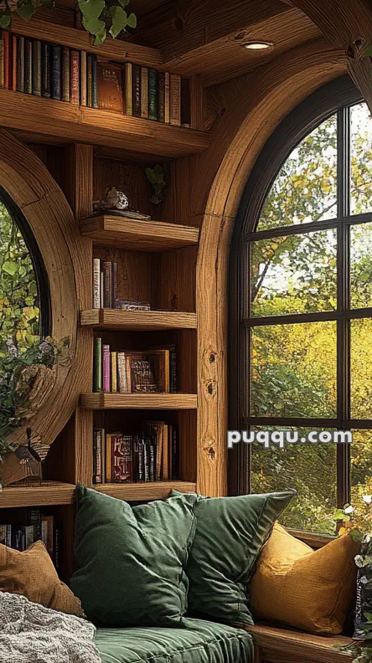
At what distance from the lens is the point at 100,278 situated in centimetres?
428

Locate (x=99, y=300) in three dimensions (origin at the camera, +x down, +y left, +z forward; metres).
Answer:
(-0.13, 0.35, 4.24)

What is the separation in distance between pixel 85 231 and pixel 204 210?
523mm

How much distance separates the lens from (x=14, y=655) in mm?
2873

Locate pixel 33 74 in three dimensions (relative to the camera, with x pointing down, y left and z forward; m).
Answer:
(-0.94, 0.56, 3.89)

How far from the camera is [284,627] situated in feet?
11.8

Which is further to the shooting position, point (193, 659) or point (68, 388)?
point (68, 388)

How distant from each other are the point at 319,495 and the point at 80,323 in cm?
116

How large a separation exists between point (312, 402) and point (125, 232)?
3.25 ft

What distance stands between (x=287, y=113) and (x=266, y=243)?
518mm

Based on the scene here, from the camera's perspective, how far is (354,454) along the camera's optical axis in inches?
149

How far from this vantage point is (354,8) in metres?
3.11

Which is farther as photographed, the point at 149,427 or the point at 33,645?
the point at 149,427

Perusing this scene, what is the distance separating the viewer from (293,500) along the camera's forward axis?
4.05 meters

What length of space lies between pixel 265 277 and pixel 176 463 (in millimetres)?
867

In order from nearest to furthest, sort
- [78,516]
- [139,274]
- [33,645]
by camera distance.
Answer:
[33,645], [78,516], [139,274]

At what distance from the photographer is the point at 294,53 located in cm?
404

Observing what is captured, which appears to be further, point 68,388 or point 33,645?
point 68,388

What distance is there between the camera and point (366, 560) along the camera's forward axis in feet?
10.6

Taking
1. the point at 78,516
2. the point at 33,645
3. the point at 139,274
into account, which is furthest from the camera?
the point at 139,274

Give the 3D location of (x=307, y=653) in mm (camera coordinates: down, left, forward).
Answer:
(1048, -399, 3325)

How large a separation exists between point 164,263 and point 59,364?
0.76 m

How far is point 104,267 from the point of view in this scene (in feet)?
14.2
